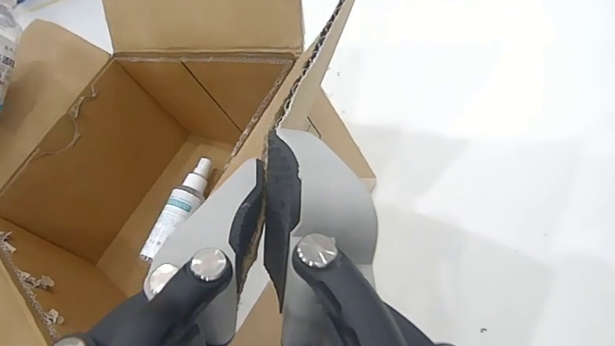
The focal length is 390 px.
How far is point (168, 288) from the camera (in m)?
0.080
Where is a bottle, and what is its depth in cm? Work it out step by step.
Position in the image: (183, 202)
Edge pixels: (142, 246), (211, 169)
Size in the image = √((211 - 142)² + (246 - 169)²) = 103 px
Physical size ≈ 11.6 cm
Distance from the camera = focal length × physical size / size in the image = 390 × 11.6 / 103 = 43.9 cm
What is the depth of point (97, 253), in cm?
50.3
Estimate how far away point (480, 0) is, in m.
0.416
